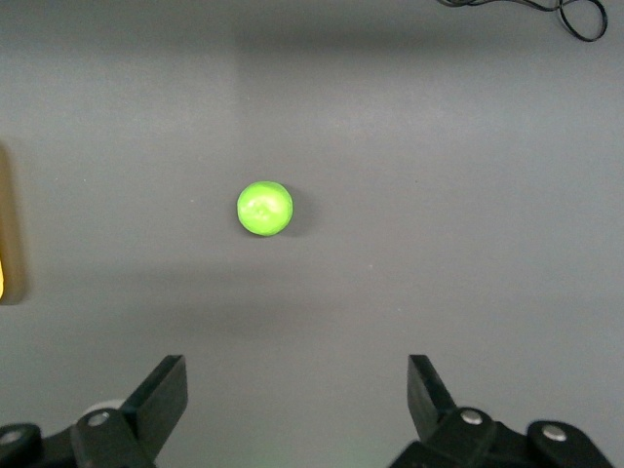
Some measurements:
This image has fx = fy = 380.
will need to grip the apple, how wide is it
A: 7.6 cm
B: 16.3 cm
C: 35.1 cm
A: 7.6 cm
